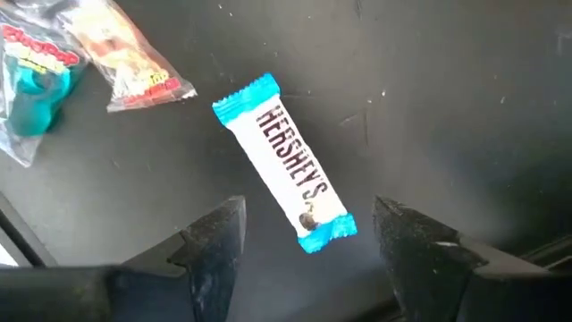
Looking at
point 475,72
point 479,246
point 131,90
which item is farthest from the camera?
point 475,72

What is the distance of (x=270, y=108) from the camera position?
0.145 metres

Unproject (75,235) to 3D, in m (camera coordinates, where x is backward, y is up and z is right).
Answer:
(-0.159, -0.043, -0.116)

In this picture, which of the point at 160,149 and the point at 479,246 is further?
the point at 160,149

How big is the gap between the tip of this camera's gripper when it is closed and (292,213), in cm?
5.1

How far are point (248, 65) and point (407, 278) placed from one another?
0.115 metres

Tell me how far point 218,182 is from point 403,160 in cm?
10.1

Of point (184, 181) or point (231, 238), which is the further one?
point (184, 181)

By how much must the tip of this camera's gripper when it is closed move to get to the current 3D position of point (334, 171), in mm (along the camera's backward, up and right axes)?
(-49, 12, 16)

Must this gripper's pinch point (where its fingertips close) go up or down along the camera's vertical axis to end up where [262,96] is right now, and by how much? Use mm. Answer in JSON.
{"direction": "up", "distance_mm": 49}

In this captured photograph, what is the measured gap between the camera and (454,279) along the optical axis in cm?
6.5

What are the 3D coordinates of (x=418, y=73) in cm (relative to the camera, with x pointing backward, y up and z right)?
(-14.9, 4.4, 6.9)

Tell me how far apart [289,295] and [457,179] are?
118mm

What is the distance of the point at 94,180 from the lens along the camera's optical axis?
153mm

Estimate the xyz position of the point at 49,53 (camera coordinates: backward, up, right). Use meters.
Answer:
(-0.127, 0.047, -0.105)

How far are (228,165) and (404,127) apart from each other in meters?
0.096

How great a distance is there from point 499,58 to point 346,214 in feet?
0.375

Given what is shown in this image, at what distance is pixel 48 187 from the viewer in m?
0.153

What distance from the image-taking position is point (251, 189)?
15.8 centimetres

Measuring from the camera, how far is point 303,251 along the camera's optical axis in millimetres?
167

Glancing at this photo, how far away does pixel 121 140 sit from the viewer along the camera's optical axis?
0.149 metres

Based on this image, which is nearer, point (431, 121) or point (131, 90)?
point (131, 90)

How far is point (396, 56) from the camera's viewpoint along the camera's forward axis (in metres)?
0.147

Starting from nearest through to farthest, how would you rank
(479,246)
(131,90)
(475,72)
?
1. (479,246)
2. (131,90)
3. (475,72)

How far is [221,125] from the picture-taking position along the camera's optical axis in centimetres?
15.0

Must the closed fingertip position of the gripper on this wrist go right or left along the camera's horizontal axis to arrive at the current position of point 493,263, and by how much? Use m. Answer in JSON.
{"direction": "right", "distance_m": 0.032}

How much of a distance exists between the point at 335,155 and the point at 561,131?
0.127m
